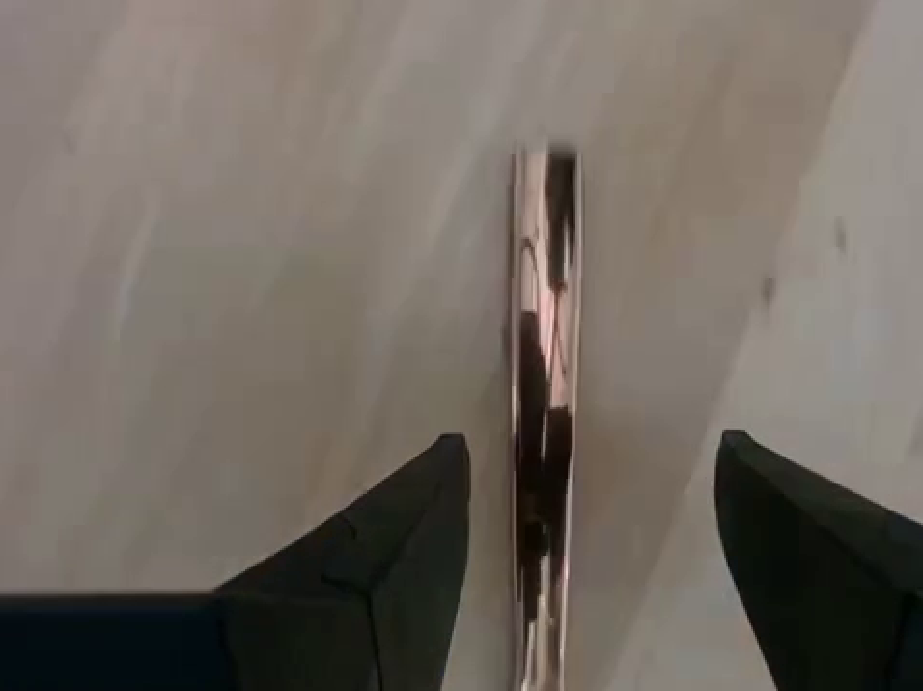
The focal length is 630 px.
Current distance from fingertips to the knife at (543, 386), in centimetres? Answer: 2.3
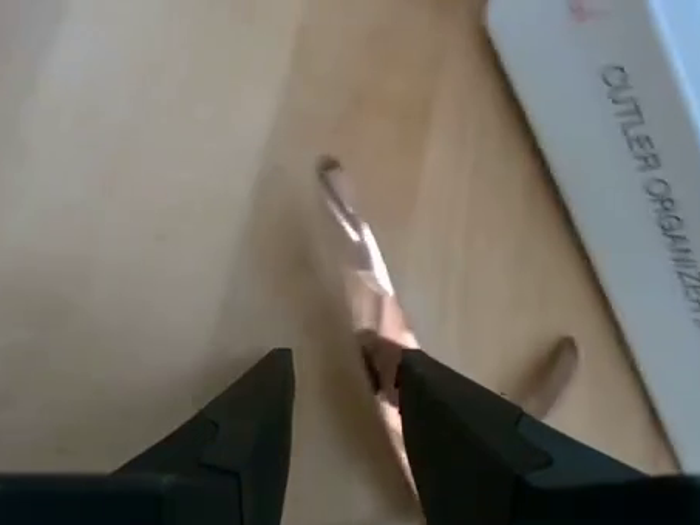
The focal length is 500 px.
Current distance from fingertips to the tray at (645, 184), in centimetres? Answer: 10.8
